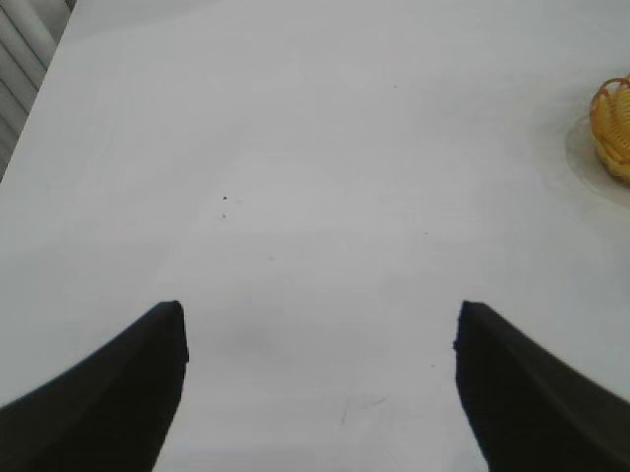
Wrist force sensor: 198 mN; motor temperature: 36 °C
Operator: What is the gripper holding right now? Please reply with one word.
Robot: Nothing
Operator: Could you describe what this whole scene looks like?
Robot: A mostly bare, pale white-grey surface fills the view, with a yellow-orange object partly visible at the right edge. Two dark gripper fingers reach in from the bottom corners, and a bit of something grey shows in the top left corner.
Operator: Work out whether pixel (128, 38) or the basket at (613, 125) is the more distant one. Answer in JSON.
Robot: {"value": "pixel (128, 38)"}
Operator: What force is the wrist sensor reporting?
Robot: The wrist force sensor reads 198 mN.
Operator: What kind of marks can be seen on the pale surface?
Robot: It has a few small dark specks and some faint scuff-like marks.
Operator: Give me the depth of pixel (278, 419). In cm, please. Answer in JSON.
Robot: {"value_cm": 33.8}
